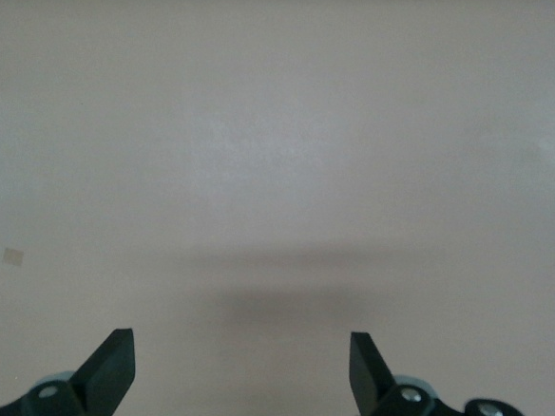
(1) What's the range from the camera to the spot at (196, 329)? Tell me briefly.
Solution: The spot at (196, 329) has a depth from the camera of 570 mm.
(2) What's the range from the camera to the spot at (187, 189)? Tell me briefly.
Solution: The spot at (187, 189) has a depth from the camera of 563 mm.
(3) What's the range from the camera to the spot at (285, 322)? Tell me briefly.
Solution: The spot at (285, 322) has a depth from the camera of 573 mm.
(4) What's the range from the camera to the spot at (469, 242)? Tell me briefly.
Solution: The spot at (469, 242) has a depth from the camera of 577 mm.
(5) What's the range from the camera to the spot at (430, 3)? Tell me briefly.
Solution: The spot at (430, 3) has a depth from the camera of 564 mm.
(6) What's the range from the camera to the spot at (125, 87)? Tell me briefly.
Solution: The spot at (125, 87) has a depth from the camera of 556 mm.
